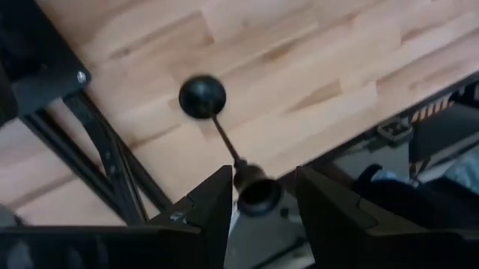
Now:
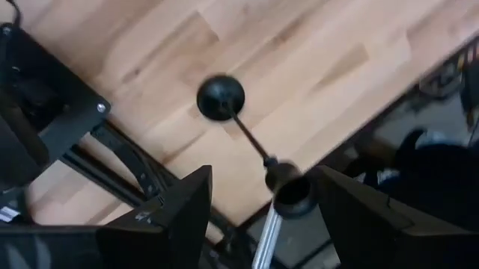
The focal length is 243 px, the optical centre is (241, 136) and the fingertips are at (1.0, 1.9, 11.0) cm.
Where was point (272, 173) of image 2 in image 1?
[241, 173]
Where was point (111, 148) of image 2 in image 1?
[81, 120]
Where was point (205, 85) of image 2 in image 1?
[190, 82]
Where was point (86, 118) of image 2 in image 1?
[62, 84]
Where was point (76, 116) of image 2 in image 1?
[52, 79]
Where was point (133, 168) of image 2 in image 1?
[99, 146]
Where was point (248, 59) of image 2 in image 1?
[236, 67]
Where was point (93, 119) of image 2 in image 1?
[70, 86]
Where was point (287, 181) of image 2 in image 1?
[252, 182]
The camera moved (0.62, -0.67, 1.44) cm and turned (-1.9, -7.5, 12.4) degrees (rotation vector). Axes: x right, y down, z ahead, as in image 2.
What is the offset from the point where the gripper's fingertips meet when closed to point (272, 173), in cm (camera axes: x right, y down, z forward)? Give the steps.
Match in image 1: (241, 173)
Lens distortion: small
With the camera's turn undone = (241, 173) rotated by (1.9, 7.5, -12.4) degrees = (280, 161)
Shift in y = 161 - 173 = -12 px
Pixels from centre = 161 - 136 = 25 px
Depth = (focal length · move down - pixels from centre · move ahead) / shift = (243 · (-0.67) - 25 · 1.44) / (-12) = (-162.81 - 36) / (-12) = -198.81 / (-12) = 16.6 cm
Right of the camera = (x - centre x) · depth / focal length = (272 - 241) · 16.6 / 243 = 2.1 cm
Down from the camera = (y - centre y) · depth / focal length = (173 - 136) · 16.6 / 243 = 2.5 cm
From the fingertips = (right, down, depth) - fingertips = (2.1, 2.5, 16.6) - (1.0, 1.9, 11.0) = (1.1, 0.6, 5.6) cm
Would closing now pinch that exact spot? no
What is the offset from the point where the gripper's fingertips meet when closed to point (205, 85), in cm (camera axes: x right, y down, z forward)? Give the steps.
Match in image 1: (190, 82)
Lens distortion: small
With the camera's turn undone = (190, 82) rotated by (1.9, 7.5, -12.4) degrees = (211, 83)
Shift in x = 211 - 205 = 6 px, too small to triangulate
Depth by eye ≈ 33.0 cm
Right of the camera = (x - centre x) · depth / focal length = (205 - 241) · 33.0 / 243 = -4.9 cm
Down from the camera = (y - centre y) · depth / focal length = (85 - 136) · 33.0 / 243 = -6.9 cm
From the fingertips = (right, down, depth) - fingertips = (-4.9, -6.9, 33.0) - (1.0, 1.9, 11.0) = (-5.9, -8.8, 22.0) cm
Would closing now pinch that exact spot? no
